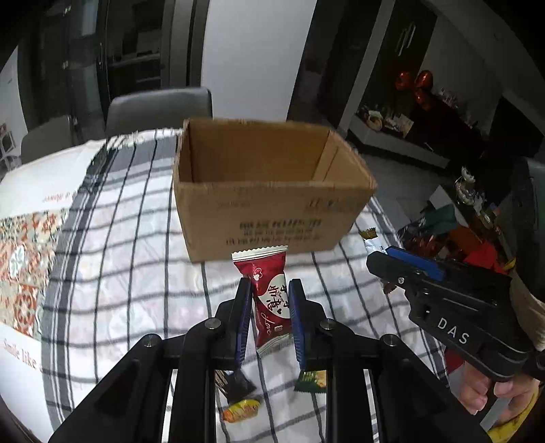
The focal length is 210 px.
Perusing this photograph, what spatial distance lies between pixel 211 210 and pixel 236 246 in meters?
0.08

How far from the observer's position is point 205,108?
0.54m

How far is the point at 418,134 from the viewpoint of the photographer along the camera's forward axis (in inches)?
82.55

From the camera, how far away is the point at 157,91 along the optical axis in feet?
1.59

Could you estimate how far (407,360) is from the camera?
0.05m

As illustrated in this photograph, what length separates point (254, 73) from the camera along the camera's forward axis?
100.2 cm

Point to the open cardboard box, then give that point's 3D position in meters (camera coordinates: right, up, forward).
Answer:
(269, 217), at (-0.001, 0.015, 0.233)

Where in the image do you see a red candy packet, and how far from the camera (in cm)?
(267, 299), 11.6 cm

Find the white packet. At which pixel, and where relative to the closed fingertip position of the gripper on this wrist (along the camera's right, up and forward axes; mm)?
(371, 240), offset (87, 27, 34)

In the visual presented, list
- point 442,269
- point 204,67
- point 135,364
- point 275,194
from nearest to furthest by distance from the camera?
1. point 135,364
2. point 442,269
3. point 275,194
4. point 204,67

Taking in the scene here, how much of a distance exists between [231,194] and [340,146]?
20.3 cm

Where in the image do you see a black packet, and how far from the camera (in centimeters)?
[235,378], 20.0 centimeters

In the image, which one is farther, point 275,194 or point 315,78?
point 315,78

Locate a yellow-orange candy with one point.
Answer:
(241, 409)

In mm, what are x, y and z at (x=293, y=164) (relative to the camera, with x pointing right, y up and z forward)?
(42, 119, 354)

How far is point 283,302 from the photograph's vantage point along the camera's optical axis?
0.12m

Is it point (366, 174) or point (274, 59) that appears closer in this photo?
point (366, 174)

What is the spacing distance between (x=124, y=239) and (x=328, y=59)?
139.96 inches

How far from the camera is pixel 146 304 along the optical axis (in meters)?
0.24

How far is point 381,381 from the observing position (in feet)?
0.17

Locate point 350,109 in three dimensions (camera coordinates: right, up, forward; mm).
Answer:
(1010, 1530, 2172)

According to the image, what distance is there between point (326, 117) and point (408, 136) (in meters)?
1.26

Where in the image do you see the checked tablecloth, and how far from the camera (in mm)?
(129, 273), 258 mm
